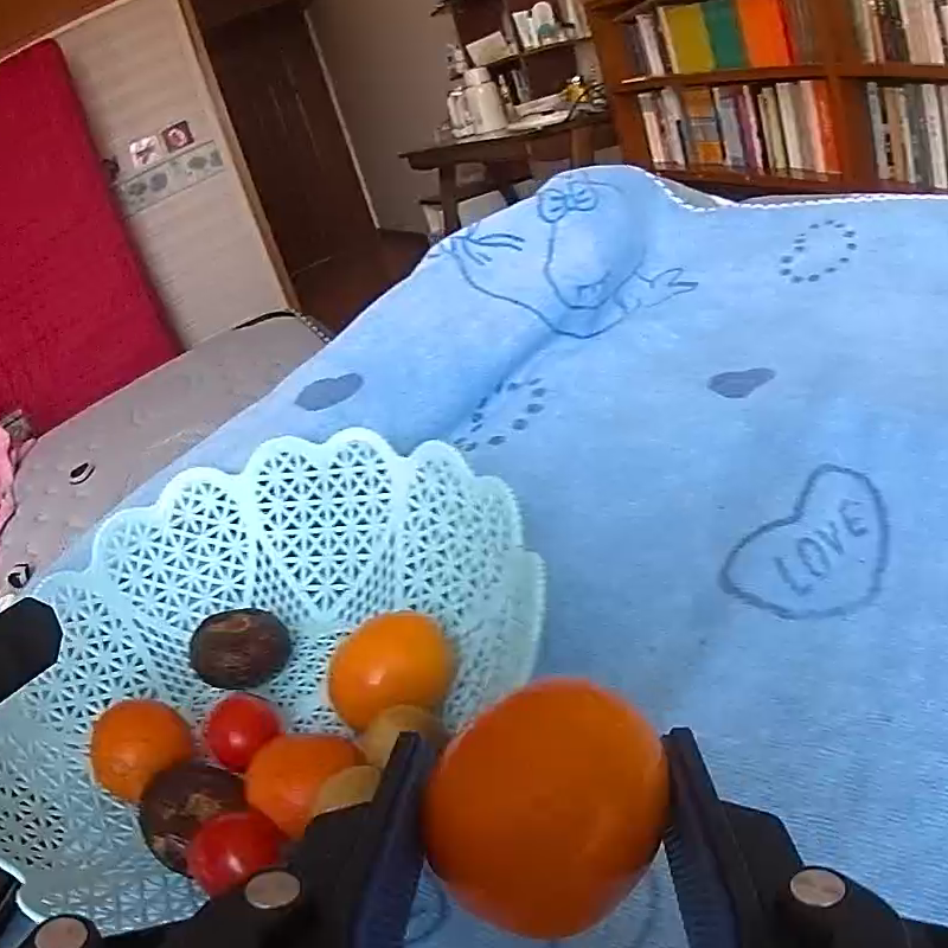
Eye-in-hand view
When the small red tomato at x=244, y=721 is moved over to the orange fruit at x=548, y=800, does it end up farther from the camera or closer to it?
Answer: Closer.
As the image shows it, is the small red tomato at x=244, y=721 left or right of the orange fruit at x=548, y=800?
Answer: Left.
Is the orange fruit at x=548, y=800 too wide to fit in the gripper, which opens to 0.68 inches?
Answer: Yes.
